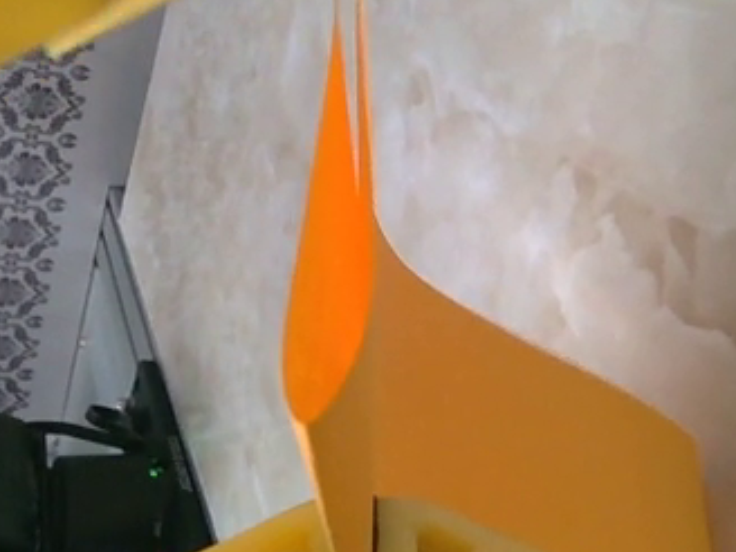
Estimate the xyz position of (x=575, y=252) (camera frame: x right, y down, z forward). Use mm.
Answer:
(55, -6, 235)

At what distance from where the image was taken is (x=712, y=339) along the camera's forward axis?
0.195m

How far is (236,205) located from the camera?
46.6 cm

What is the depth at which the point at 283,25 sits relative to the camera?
42.4 centimetres

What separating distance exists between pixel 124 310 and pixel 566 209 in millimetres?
484

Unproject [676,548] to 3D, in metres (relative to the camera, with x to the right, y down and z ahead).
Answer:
(0.061, 0.053, 0.177)

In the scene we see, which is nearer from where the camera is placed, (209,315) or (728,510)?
(728,510)

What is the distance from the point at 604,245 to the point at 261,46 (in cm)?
27.6

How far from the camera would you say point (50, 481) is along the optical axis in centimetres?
47.9

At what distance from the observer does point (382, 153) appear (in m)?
0.330

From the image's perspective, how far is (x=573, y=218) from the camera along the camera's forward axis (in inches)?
9.29

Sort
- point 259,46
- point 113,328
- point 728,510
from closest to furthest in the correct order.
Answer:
point 728,510, point 259,46, point 113,328

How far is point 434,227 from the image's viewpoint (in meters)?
0.297

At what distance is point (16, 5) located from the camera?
0.126 meters

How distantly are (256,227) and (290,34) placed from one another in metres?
0.096

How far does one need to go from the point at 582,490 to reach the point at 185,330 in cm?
40.0

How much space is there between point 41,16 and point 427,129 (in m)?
0.188

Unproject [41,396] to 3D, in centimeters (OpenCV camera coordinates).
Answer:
(-30.6, 11.2, 83.4)

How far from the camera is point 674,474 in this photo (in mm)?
184

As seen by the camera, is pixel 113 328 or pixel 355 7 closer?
pixel 355 7

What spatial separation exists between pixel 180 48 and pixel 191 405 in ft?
0.781

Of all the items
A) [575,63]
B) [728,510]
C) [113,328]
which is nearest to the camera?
[728,510]

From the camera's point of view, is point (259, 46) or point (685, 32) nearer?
point (685, 32)
